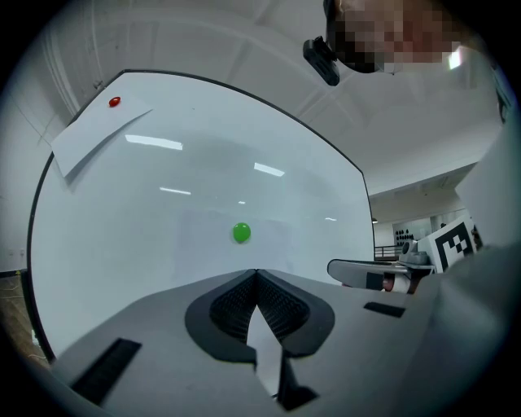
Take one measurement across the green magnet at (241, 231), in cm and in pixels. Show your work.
Physical size ≈ 3.3 cm
Edge pixels: (241, 222), (241, 243)
Size in the image = 243 − 222 = 21 px
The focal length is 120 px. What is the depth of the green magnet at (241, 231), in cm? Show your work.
Depth = focal length × physical size ÷ size in the image = 120 × 3.3 ÷ 21 = 18.9 cm
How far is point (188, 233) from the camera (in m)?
0.16
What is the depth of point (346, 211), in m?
0.39
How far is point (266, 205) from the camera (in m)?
0.23
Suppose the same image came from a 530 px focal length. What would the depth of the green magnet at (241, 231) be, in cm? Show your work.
Depth = focal length × physical size ÷ size in the image = 530 × 3.3 ÷ 21 = 83.3 cm
